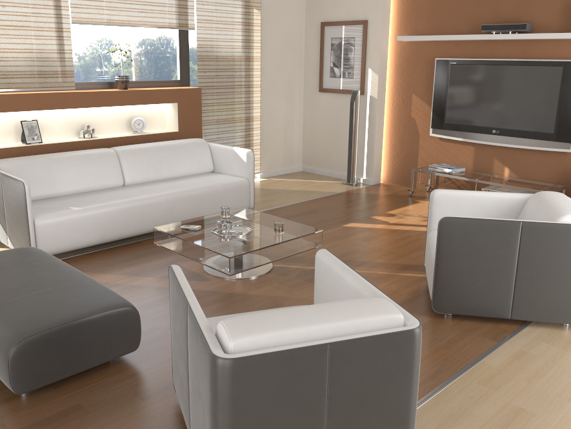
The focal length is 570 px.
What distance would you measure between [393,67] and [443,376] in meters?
4.89

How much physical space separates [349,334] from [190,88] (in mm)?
4929

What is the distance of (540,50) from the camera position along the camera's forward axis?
5.75 meters

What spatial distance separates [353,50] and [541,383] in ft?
16.7

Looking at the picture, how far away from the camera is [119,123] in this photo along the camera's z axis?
6.09m

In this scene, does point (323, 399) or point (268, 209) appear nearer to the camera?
point (323, 399)

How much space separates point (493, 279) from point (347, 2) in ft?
15.4

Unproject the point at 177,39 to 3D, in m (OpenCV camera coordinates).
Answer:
(-1.23, -2.00, 6.49)

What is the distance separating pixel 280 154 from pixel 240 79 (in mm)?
1249

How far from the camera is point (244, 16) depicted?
6.78 metres

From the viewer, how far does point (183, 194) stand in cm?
510

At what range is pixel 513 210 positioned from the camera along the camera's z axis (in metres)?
3.96

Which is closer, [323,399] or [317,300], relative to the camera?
[323,399]

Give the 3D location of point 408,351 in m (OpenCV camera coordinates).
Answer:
(0.42, 0.47, 1.97)

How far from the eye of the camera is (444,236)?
338cm

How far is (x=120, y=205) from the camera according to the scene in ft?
15.4

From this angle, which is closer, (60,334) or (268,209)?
(60,334)

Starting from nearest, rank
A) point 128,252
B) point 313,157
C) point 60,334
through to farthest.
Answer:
point 60,334 < point 128,252 < point 313,157

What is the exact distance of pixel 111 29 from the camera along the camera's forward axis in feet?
19.4

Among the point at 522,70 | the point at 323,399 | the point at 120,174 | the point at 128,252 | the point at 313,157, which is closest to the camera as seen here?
the point at 323,399

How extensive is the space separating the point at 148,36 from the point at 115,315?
4.23 meters

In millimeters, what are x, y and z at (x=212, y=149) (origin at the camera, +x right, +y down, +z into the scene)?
(-766, -681, 5983)

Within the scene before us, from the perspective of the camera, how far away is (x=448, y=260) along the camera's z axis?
11.2 ft
